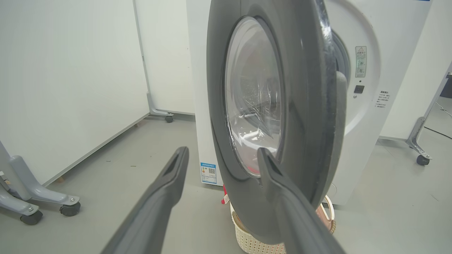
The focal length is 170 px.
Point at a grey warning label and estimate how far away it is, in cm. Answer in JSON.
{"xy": [361, 49], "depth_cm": 43.4}
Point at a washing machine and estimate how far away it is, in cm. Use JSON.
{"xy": [283, 40], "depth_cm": 14.1}
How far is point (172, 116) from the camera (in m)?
1.465
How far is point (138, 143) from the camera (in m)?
1.113
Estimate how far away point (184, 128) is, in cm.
132.2
